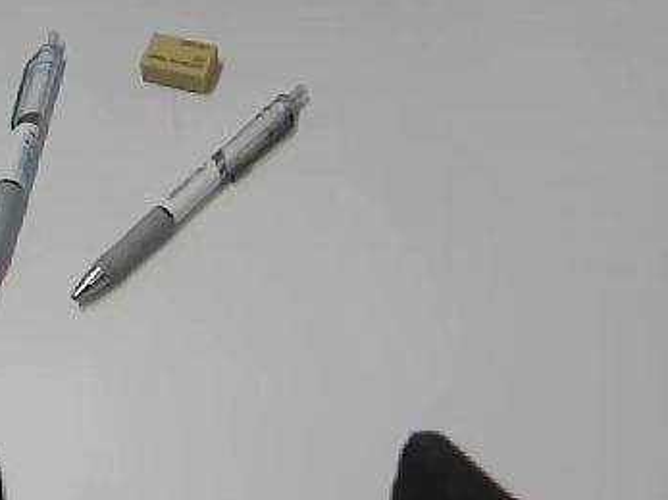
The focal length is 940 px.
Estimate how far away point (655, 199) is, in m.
0.40
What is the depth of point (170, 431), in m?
0.35
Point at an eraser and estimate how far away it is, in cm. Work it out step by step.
Position in the image: (174, 62)
Endpoints: (144, 56), (218, 71)
Apparent size = sqrt((218 - 144)^2 + (71 - 56)^2) = 76 px
Real size ≈ 3.5 cm
Distance from the camera = focal length * real size / apparent size = 940 * 3.5 / 76 = 43.3 cm
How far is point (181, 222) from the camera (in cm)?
40.0
